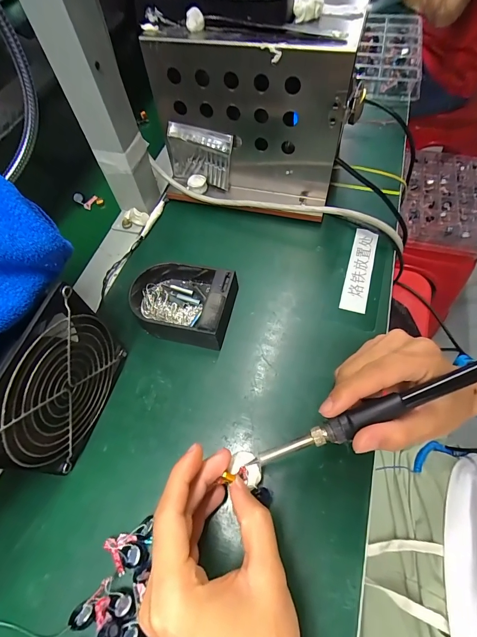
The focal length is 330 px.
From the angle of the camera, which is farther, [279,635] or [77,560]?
[77,560]

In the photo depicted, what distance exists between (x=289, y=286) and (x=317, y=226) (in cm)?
9.6

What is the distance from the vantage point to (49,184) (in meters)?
0.50

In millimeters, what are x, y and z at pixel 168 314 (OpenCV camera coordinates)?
(-71, -4, 335)

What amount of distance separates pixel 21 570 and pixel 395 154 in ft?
2.09

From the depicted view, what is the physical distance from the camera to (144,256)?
0.39 meters

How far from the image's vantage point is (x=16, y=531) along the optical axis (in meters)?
0.26

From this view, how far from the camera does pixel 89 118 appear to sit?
1.057ft

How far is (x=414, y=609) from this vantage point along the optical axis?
351mm

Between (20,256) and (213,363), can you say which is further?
(213,363)

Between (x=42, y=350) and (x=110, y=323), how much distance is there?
12.3 cm

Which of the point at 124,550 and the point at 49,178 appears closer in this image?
the point at 124,550

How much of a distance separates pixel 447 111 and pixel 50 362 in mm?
1247

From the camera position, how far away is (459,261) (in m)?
0.80

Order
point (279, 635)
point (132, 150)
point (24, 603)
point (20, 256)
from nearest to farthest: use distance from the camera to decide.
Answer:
point (279, 635) < point (20, 256) < point (24, 603) < point (132, 150)

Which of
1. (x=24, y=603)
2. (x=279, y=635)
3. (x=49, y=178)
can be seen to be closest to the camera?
(x=279, y=635)

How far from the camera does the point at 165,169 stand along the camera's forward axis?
1.404 feet

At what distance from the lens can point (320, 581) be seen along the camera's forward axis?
23.0 centimetres

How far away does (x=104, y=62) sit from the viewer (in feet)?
0.96

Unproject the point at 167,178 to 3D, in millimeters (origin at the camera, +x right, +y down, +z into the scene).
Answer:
(-89, -174, 410)

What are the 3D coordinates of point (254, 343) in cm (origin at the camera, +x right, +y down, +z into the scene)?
(1.6, 2.5, 32.5)

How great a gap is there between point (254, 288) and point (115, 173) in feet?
0.68

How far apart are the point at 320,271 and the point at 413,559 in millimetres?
352
